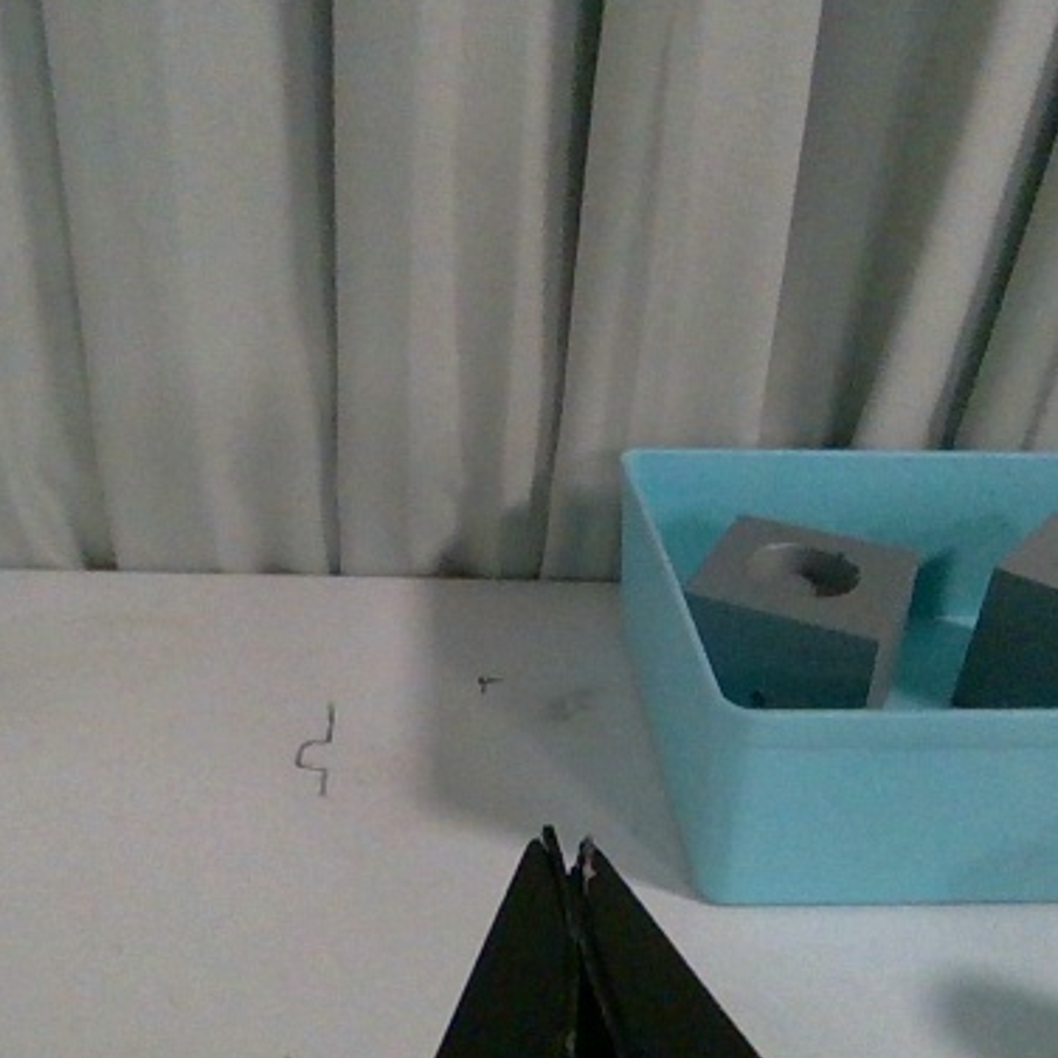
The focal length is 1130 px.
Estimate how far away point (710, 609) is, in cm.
49.5
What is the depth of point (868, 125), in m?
0.542
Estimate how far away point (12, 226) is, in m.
0.549
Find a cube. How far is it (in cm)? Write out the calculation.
Pixel: (797, 609)
Opposite edges: (687, 598), (899, 643)
Apparent span = √((899 − 687)² + (643 − 598)²) = 217 px
True span ≈ 9.2 cm
Distance from the camera = focal length × true span / apparent span = 1130 × 9.2 / 217 = 47.9 cm
